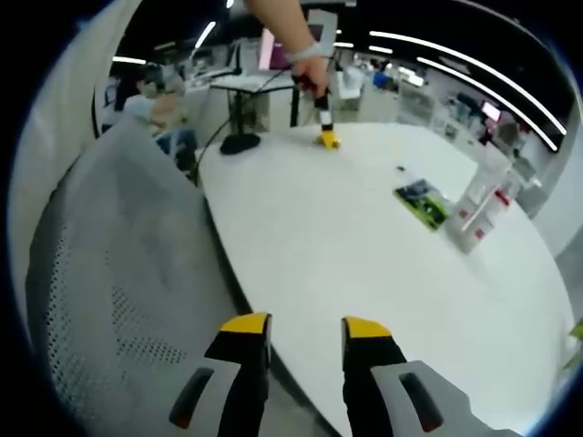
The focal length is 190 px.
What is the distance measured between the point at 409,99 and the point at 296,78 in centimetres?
173.7

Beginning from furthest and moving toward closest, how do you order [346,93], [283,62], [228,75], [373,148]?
[228,75], [283,62], [373,148], [346,93]

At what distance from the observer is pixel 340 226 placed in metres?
0.276

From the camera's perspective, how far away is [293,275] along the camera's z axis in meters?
0.219

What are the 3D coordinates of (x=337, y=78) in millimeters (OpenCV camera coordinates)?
(69, -303, 302)

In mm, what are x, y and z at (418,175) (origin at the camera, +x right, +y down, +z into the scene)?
(292, -134, 417)

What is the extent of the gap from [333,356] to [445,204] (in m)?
0.385

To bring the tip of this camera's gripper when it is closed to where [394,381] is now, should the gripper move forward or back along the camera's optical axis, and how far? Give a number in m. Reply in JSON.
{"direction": "back", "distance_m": 0.082}

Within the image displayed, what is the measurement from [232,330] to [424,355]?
0.217 m

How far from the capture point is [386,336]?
0.263 ft

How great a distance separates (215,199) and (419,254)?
1.092 feet

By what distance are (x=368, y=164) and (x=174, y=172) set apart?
1.282ft

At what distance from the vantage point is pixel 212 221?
0.939ft

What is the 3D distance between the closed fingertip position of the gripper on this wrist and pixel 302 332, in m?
0.072

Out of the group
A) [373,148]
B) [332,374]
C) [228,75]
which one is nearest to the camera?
[332,374]

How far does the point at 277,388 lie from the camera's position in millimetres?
141

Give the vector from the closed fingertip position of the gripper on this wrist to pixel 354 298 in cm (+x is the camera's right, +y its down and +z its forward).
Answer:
(4.7, 2.5, 7.9)

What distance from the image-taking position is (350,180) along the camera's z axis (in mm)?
355

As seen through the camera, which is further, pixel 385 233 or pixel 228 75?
pixel 228 75

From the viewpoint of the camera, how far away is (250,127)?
192.4 centimetres

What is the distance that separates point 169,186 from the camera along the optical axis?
217 mm

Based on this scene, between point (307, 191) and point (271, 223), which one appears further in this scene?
point (307, 191)

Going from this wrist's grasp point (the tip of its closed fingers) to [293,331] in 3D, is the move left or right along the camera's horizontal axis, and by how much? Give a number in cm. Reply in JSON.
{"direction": "left", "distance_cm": 2.1}

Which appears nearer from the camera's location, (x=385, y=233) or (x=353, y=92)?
(x=385, y=233)

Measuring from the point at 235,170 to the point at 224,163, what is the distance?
0.138 ft

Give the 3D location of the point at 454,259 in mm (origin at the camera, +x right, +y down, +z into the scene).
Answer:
(256, 55, 252)

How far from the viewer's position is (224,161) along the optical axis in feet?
1.207
